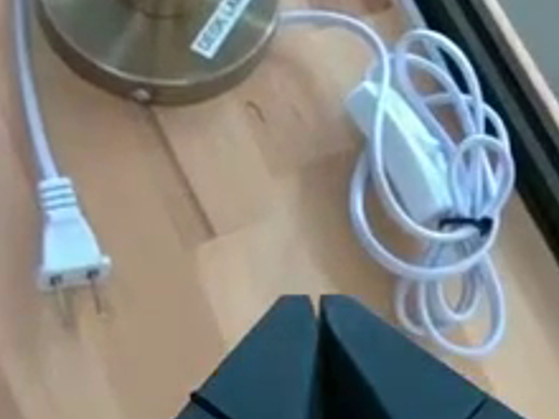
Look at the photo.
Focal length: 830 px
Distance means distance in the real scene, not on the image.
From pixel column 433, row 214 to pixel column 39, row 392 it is 6.0 inches.
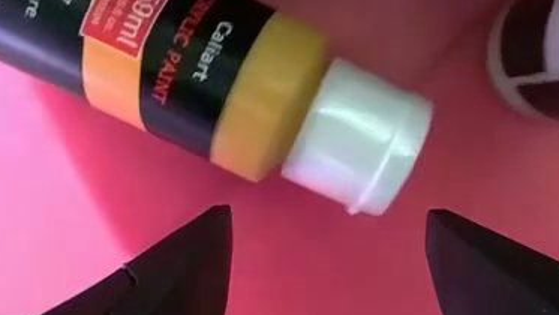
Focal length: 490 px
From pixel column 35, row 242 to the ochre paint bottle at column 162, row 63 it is 2.7 inches.
